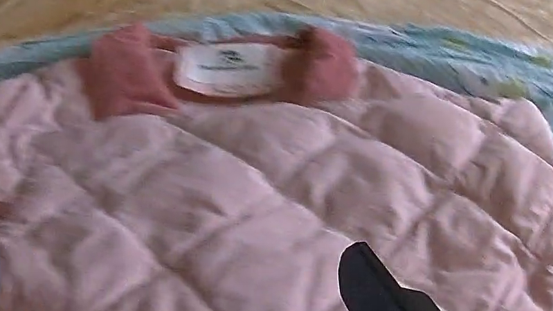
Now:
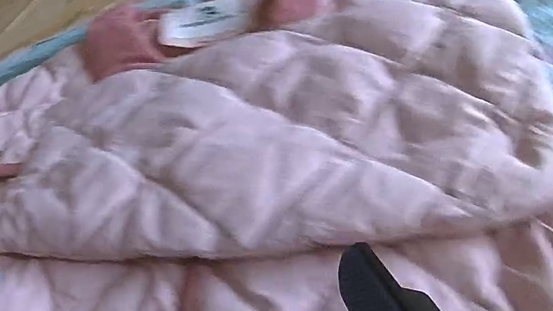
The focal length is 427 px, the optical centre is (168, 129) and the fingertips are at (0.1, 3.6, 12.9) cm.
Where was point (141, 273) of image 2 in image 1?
out of view
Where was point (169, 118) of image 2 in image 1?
[192, 196]
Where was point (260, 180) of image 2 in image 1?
[291, 293]
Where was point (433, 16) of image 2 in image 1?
[476, 128]
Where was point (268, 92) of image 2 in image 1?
[304, 185]
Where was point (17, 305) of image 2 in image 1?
out of view
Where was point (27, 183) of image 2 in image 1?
[13, 233]
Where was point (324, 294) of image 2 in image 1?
out of view
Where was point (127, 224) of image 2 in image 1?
out of view
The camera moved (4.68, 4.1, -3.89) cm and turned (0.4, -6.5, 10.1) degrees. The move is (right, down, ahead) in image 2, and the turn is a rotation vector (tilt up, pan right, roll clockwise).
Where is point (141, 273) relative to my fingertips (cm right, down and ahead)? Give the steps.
Match in image 1: out of view, so can't triangulate
Depth by eye ≈ 24.4 cm
Right of the camera ≈ -1.6 cm
Down from the camera ≈ 8.6 cm
From the fingertips = (right, down, depth) − fingertips = (-1.6, 8.6, 24.4) − (0.1, 3.6, 12.9) = (-1.7, 5.0, 11.5) cm
Between the fingers? no
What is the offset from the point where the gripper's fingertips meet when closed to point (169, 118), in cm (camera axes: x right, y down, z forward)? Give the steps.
Match in image 1: (192, 196)
Lens distortion: small
With the camera's turn undone = (192, 196) rotated by (-0.4, 6.5, -10.1) degrees = (253, 190)
Shift in x = 253 − 169 = 84 px
Pixels from centre = 253 − 168 = 85 px
Depth = (focal length × move right − pixels from centre × move ahead) / shift = (427 × 4.68 − 85 × (-3.89)) / 84 = (1998.36 − (-330.65)) / 84 = 2329.01 / 84 = 27.7 cm
Right of the camera = (x − centre x) × depth / focal length = (169 − 168) × 27.7 / 427 = 0.1 cm
Down from the camera = (y − centre y) × depth / focal length = (118 − 129) × 27.7 / 427 = -0.7 cm
From the fingertips = (right, down, depth) − fingertips = (0.1, -0.7, 27.7) − (0.1, 3.6, 12.9) = (0.0, -4.3, 14.8) cm
Between the fingers? no
